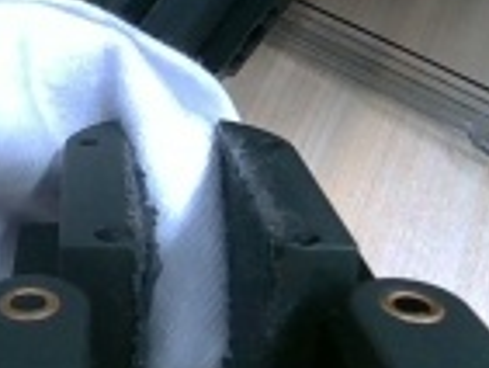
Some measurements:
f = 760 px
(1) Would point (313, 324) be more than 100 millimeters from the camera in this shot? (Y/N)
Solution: N
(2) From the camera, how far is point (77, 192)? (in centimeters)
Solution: 7.6 centimeters
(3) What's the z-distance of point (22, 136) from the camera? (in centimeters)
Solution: 8.0 centimeters
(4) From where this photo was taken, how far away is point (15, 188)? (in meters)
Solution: 0.082 meters
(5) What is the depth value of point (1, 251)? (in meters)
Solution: 0.085 meters
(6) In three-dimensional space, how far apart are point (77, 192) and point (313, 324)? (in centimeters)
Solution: 2.7 centimeters
